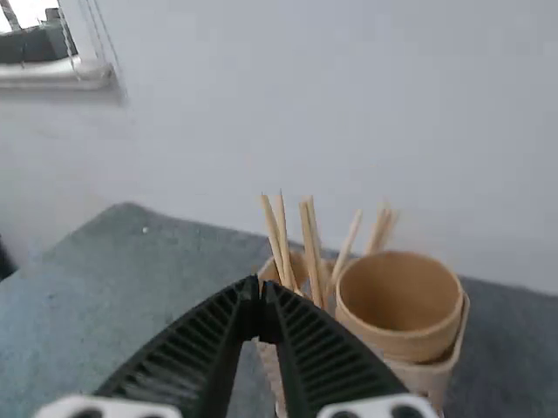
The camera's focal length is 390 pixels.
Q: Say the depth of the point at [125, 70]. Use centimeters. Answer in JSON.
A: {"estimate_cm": 53.4}
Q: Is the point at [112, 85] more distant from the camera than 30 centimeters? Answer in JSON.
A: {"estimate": true}
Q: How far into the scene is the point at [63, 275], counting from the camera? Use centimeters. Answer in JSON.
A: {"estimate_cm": 57.7}
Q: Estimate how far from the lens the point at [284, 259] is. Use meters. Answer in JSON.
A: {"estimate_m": 0.311}
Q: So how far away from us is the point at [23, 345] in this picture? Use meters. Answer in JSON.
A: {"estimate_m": 0.479}
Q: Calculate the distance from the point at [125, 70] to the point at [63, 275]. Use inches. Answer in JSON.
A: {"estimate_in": 12.1}
